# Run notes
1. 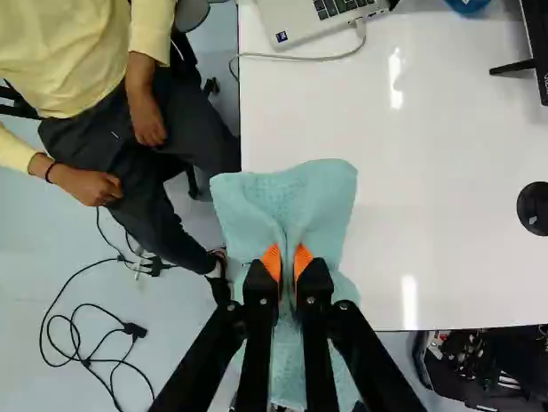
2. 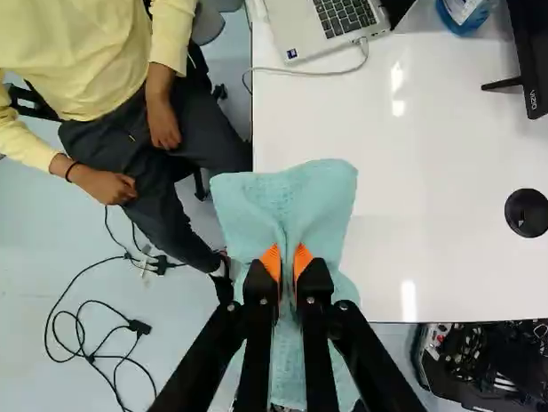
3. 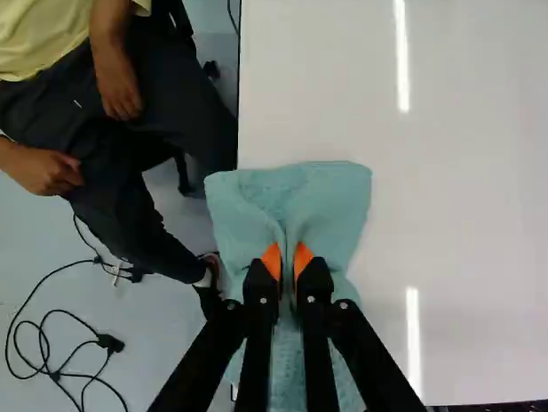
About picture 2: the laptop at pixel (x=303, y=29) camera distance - 16.9 in
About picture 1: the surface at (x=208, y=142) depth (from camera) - 22.9 in
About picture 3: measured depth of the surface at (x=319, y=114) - 9.2 in
